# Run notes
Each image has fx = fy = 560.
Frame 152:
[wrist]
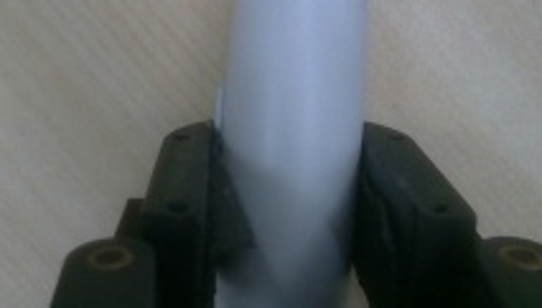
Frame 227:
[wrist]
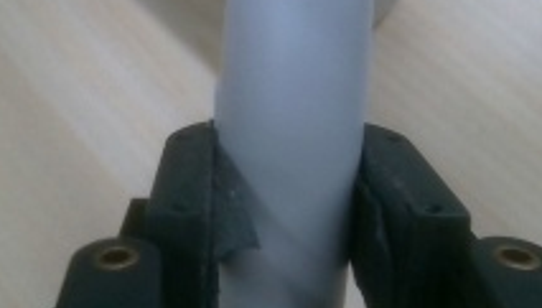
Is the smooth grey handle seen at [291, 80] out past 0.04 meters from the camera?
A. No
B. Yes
B. Yes

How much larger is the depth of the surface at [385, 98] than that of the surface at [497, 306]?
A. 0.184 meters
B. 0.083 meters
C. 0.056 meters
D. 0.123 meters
A. 0.184 meters

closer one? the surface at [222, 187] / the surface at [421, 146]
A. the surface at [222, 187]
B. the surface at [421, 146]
A. the surface at [222, 187]

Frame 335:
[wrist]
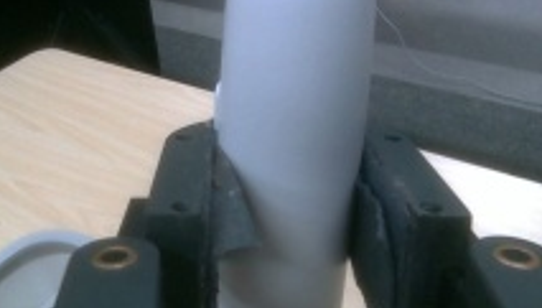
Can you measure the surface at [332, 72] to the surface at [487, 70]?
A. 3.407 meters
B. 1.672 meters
B. 1.672 meters

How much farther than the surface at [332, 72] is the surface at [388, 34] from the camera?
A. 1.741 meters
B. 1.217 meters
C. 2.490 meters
A. 1.741 meters

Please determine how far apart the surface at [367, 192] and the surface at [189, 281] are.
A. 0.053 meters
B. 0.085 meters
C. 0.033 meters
C. 0.033 meters

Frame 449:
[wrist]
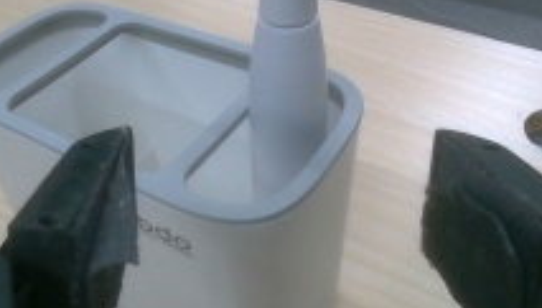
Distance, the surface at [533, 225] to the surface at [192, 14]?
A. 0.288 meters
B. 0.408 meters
B. 0.408 meters

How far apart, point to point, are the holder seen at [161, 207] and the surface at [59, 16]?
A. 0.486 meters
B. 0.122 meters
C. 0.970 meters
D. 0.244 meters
B. 0.122 meters

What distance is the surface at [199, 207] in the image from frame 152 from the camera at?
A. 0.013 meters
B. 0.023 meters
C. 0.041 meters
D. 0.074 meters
D. 0.074 meters

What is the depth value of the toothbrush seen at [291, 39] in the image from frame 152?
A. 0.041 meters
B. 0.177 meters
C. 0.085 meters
C. 0.085 meters

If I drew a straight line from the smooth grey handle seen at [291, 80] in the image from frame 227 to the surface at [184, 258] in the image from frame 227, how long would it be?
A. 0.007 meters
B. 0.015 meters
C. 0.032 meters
C. 0.032 meters

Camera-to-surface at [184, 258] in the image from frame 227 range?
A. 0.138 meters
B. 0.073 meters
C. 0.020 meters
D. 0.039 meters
B. 0.073 meters

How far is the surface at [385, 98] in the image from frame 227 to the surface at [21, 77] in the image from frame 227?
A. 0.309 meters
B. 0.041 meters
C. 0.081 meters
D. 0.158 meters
D. 0.158 meters

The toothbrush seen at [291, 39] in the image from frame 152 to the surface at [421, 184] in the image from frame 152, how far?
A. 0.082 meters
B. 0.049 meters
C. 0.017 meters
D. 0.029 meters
D. 0.029 meters

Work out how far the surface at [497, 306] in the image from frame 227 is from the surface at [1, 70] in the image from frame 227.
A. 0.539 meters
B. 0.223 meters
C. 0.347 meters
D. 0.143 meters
B. 0.223 meters

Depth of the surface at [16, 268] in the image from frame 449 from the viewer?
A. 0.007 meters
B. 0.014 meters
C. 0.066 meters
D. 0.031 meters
C. 0.066 meters

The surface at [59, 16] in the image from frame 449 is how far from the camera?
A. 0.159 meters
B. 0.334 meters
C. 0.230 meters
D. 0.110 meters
C. 0.230 meters

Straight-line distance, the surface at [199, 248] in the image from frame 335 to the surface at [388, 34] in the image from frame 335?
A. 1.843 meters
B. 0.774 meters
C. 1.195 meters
A. 1.843 meters

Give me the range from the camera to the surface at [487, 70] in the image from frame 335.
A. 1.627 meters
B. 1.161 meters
A. 1.627 meters

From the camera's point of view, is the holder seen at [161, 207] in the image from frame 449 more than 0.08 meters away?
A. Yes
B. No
A. Yes

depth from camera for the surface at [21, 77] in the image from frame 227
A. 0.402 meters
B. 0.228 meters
B. 0.228 meters

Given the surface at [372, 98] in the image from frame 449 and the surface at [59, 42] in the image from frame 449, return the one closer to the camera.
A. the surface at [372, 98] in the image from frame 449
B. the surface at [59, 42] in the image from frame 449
B. the surface at [59, 42] in the image from frame 449

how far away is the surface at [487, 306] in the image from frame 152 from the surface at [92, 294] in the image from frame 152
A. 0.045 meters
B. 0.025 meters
A. 0.045 meters

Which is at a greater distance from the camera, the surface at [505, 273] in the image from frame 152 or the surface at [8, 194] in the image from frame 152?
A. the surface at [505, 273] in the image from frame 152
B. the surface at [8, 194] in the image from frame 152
B. the surface at [8, 194] in the image from frame 152

